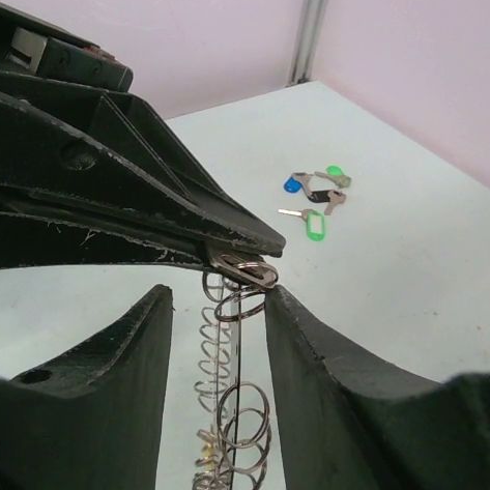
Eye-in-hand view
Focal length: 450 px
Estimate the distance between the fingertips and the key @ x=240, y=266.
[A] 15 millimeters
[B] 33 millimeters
A
